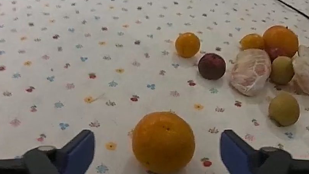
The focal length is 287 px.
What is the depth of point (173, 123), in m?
0.170
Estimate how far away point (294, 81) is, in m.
0.275
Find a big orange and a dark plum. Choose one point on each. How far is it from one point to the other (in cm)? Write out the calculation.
Big orange: at (162, 143), depth ≈ 16.2 cm
Dark plum: at (211, 65), depth ≈ 26.0 cm
Offset across the image ≈ 6.5 cm
Depth offset = 26.0 − 16.2 = 9.8 cm
Straight-line distance = √(offset across the image² + depth offset²) = √(6.5² + 9.8²) = 11.8 cm
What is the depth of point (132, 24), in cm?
33.8
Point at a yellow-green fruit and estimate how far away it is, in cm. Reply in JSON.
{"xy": [283, 108], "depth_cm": 21.7}
